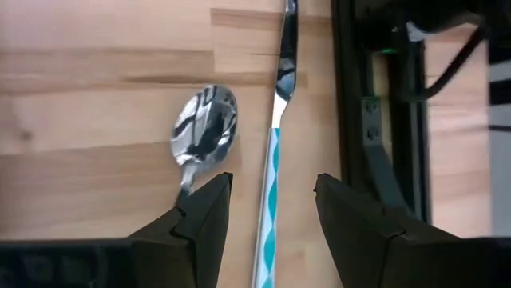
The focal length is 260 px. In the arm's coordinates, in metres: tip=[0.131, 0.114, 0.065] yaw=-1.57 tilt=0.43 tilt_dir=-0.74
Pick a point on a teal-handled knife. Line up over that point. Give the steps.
Teal-handled knife: at (275, 136)
Where the gripper would land: (235, 165)
Gap right in the image ≈ 0.030 m
Gap up in the image ≈ 0.022 m
Image right, in the arm's axes = (cos(yaw), sin(yaw)) = (cos(-1.57), sin(-1.57)) = (0.001, -1.000)
Image up, in the arm's axes = (-sin(yaw), cos(yaw)) = (1.000, 0.001)
Move = gap right × image right + gap up × image up = 0.030 × (0.001, -1.000) + 0.022 × (1.000, 0.001) = (0.022, -0.030) m
New position = tip + move = (0.131, 0.114) + (0.022, -0.030) = (0.153, 0.084) m
Distance to move = √(0.022² + (-0.030)²) = 0.037 m
Already lined up (within 0.02 m)? 0.037 ≥ 0.02, so no
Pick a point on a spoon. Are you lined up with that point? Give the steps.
Spoon: at (205, 132)
Where the gripper would land: (235, 165)
Gap right in the image ≈ -0.023 m
Gap up in the image ≈ 0.024 m
Image right, in the arm's axes = (cos(yaw), sin(yaw)) = (cos(-1.57), sin(-1.57)) = (0.001, -1.000)
Image up, in the arm's axes = (-sin(yaw), cos(yaw)) = (1.000, 0.001)
Move = gap right × image right + gap up × image up = -0.023 × (0.001, -1.000) + 0.024 × (1.000, 0.001) = (0.024, 0.023) m
New position = tip + move = (0.131, 0.114) + (0.024, 0.023) = (0.155, 0.137) m
Distance to move = √(0.024² + 0.023²) = 0.033 m
Lined up (within 0.02 m)? 0.033 ≥ 0.02, so no
